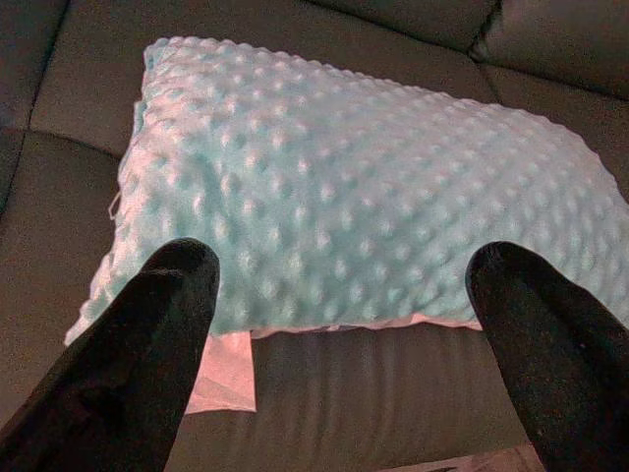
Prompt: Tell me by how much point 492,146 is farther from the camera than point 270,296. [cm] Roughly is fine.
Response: 7

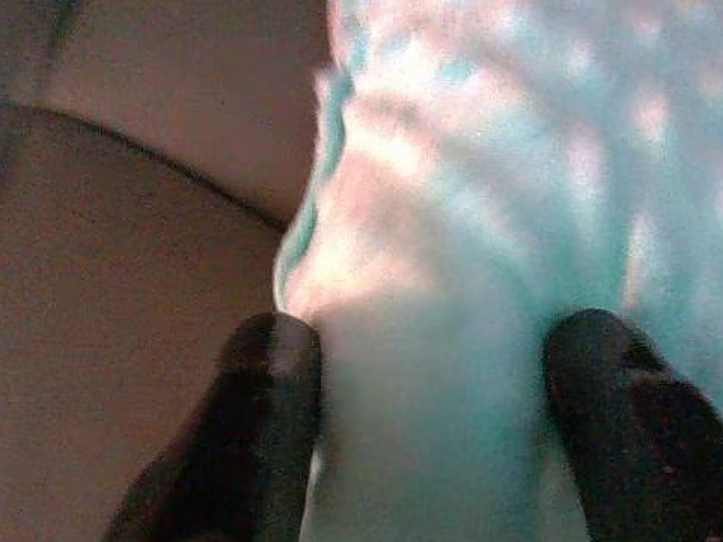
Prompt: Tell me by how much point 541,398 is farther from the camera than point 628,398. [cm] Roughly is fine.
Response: 2

